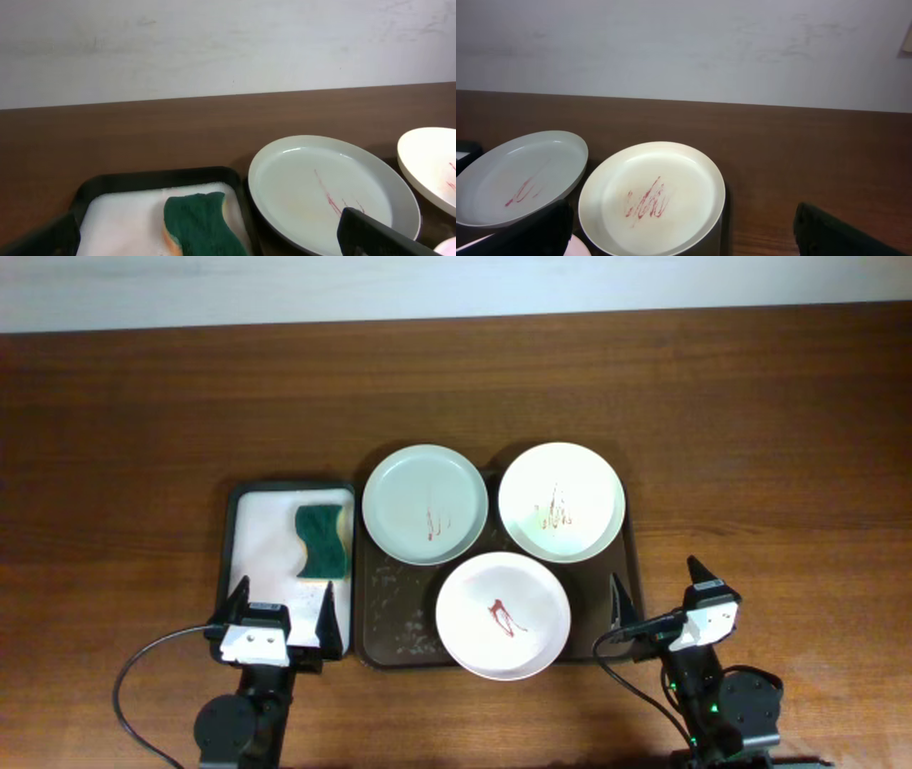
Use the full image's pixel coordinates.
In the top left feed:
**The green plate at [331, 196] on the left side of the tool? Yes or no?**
No

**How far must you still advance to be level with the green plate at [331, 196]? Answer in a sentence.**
Measured along the approach axis, the fingertips are short of the green plate at [331, 196] by 7.3 inches.

